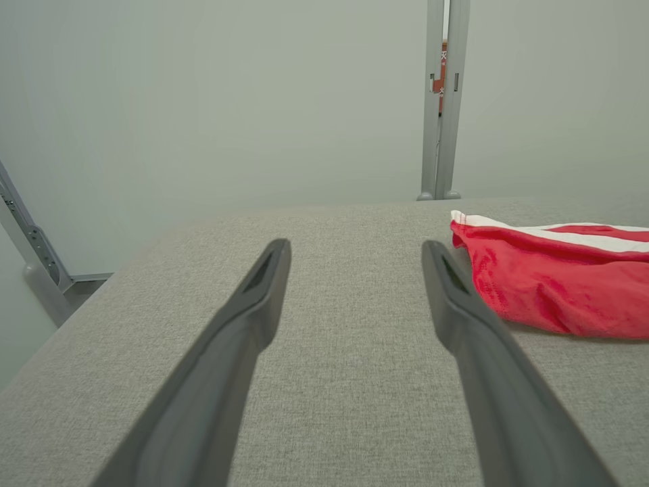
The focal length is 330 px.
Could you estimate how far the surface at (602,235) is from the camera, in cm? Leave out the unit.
29.2
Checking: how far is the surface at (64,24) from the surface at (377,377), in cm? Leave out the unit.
84.3
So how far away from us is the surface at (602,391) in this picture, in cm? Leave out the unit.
19.4
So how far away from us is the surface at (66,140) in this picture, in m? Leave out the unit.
0.746
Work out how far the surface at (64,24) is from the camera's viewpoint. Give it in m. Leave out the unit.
0.626
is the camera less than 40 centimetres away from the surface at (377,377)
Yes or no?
yes
